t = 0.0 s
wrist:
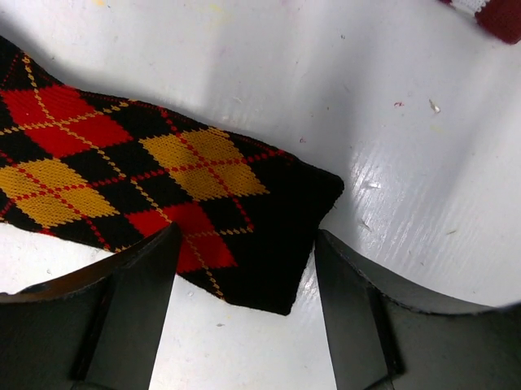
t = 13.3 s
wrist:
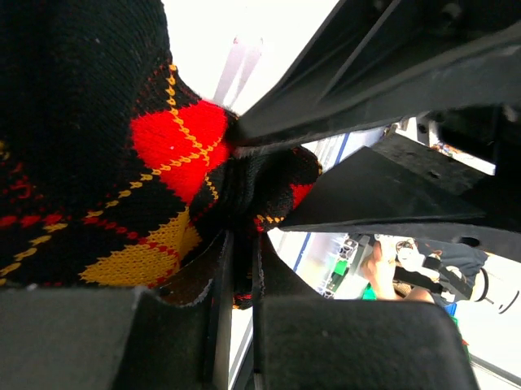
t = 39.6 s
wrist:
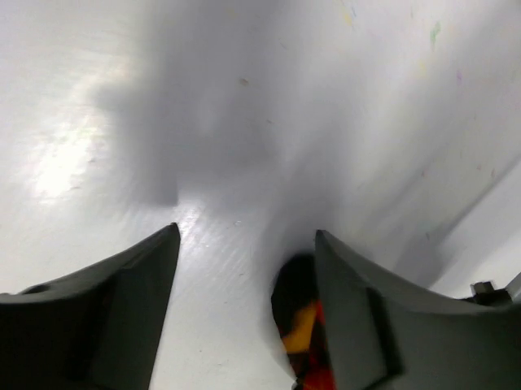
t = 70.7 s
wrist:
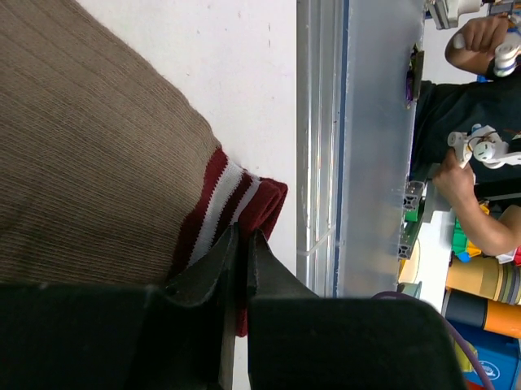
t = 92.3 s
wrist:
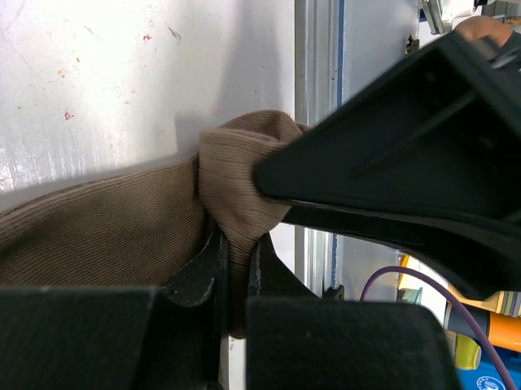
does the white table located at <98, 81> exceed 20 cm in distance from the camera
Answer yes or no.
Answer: no
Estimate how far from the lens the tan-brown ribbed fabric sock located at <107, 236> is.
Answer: approx. 10.7 cm
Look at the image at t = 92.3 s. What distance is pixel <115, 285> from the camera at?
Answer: approx. 11.2 cm
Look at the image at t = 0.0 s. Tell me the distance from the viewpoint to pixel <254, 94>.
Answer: approx. 13.8 cm
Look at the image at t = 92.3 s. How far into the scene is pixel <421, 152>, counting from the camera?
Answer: approx. 11.1 cm
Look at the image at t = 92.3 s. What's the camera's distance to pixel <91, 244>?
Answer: approx. 10.3 cm
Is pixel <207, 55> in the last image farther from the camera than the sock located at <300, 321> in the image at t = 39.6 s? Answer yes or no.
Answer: no
